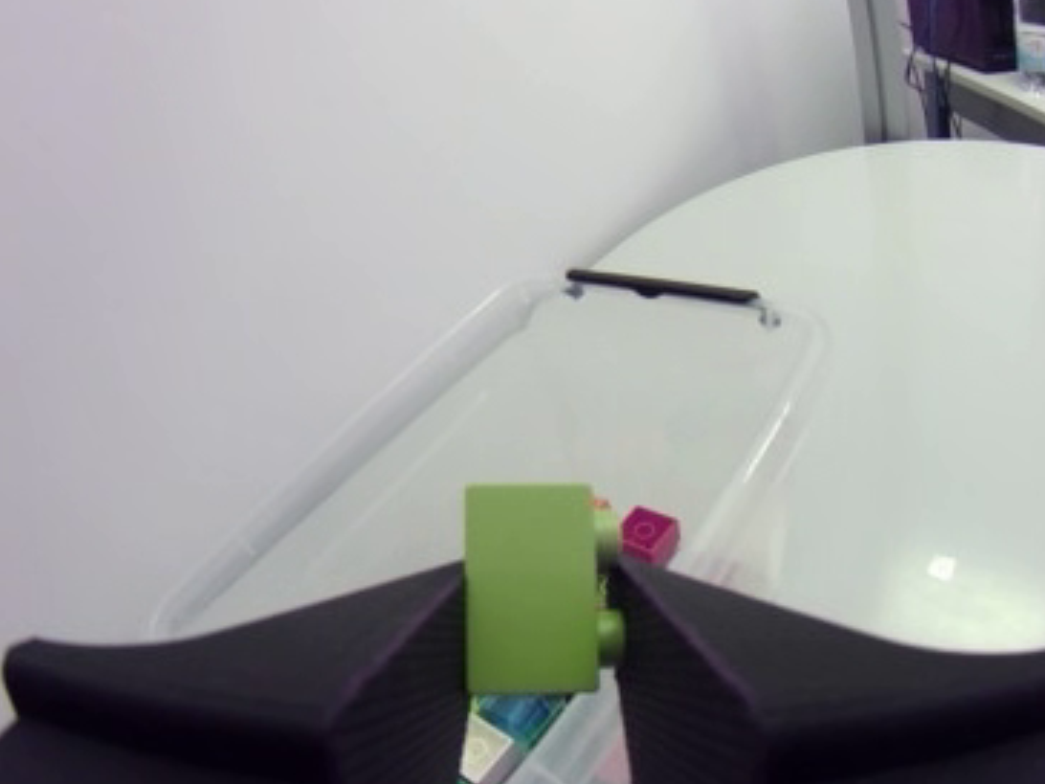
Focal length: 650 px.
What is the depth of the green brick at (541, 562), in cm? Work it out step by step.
Physical size ≈ 3.2 cm
Endpoints: (539, 485), (545, 697)
Size in the image = sqrt((545 - 539)^2 + (697 - 485)^2) = 212 px
Depth = focal length * physical size / size in the image = 650 * 3.2 / 212 = 9.8 cm
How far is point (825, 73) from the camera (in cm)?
110.0
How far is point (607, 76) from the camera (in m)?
0.696
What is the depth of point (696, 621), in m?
0.067
